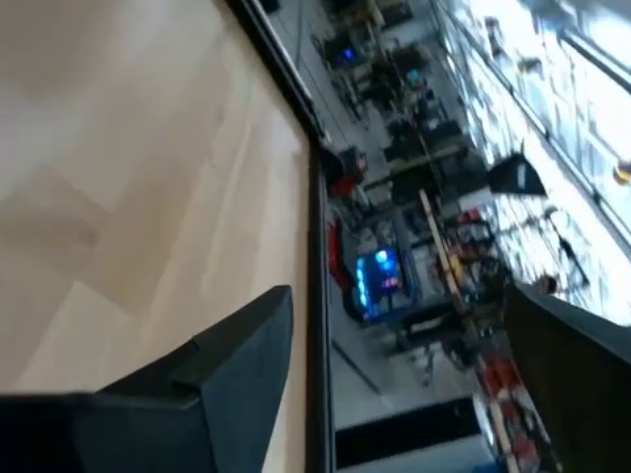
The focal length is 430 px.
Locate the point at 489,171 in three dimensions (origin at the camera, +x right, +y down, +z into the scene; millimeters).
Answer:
(1368, -511, 3288)

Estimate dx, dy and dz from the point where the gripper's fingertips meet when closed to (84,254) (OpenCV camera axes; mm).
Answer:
(-147, -9, 143)

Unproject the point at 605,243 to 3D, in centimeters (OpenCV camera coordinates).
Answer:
(270.3, 6.6, 380.2)

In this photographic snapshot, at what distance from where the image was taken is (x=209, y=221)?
38.1 centimetres

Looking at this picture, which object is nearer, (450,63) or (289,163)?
(289,163)

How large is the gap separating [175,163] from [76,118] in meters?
0.092

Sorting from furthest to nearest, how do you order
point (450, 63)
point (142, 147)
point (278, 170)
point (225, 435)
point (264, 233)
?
point (450, 63), point (278, 170), point (264, 233), point (142, 147), point (225, 435)

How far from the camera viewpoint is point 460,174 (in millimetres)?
3391

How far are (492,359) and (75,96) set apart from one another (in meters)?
3.188

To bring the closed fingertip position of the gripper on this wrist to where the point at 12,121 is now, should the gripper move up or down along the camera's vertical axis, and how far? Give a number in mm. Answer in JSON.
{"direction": "up", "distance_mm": 80}

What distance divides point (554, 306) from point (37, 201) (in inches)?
9.70

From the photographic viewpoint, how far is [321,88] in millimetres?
4083

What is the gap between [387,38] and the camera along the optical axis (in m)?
4.440

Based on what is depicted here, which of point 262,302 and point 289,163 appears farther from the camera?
point 289,163

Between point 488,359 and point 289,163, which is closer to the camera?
point 289,163

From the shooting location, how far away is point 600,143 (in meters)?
3.702

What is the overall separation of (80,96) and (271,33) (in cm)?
48.4

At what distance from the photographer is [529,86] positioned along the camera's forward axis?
4.323 m

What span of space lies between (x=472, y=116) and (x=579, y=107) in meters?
1.036

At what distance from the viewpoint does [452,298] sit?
3.099 meters

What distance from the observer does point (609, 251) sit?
12.394 feet

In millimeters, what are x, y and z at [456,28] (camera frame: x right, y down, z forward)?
(1522, -2240, 4518)

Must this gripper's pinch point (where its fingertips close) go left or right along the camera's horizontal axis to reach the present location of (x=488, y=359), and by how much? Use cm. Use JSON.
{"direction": "right", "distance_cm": 122.5}

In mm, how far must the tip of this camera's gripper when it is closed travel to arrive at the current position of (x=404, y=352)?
3603

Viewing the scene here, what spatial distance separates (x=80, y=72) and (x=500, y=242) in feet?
12.926

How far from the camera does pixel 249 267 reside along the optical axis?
41.5 centimetres

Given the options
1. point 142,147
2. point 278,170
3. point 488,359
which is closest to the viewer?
point 142,147
